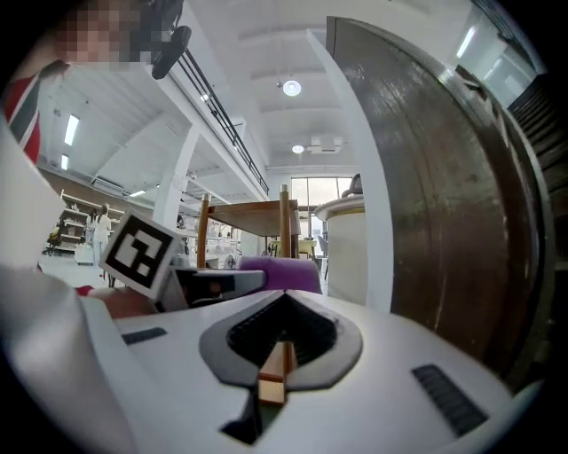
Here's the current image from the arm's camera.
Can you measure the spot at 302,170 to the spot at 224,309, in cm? 690.2 cm or so.
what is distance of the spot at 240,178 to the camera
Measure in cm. The spot at 240,178 sits about 324.8 cm away.
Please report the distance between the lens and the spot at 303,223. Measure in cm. Its depth is about 613.8 cm.
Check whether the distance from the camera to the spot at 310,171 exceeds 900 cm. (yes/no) No
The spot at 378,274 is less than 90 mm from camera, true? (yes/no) No
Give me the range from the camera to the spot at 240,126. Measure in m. Somewhere near 3.867 m.
